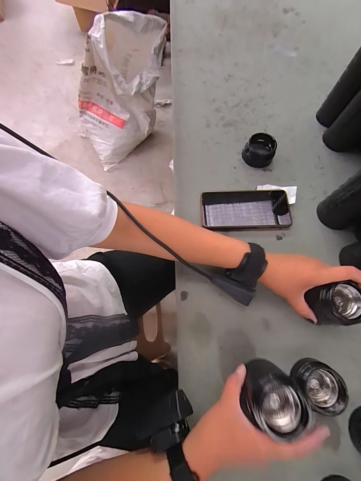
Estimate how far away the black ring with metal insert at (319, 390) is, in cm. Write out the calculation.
Endpoints: (302, 358), (339, 414)
Actual span ~ 9.4 cm
Span in the image = sqrt((339 - 302)**2 + (414 - 358)**2) = 67 px
Focal length ~ 210 px
Distance from the camera = focal length * actual span / span in the image = 210 * 9.4 / 67 = 29.5 cm
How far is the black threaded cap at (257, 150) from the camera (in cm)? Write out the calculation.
Endpoints: (259, 132), (259, 168)
Actual span ~ 7.3 cm
Span in the image = 168 - 132 = 36 px
Distance from the camera = focal length * actual span / span in the image = 210 * 7.3 / 36 = 42.6 cm
